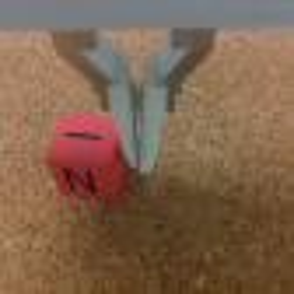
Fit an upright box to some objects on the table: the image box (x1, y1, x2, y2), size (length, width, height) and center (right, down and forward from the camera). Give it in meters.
1. red cube: [46, 112, 130, 203], [0.036, 0.035, 0.035], [-0.032, 0.007, 0.211] m

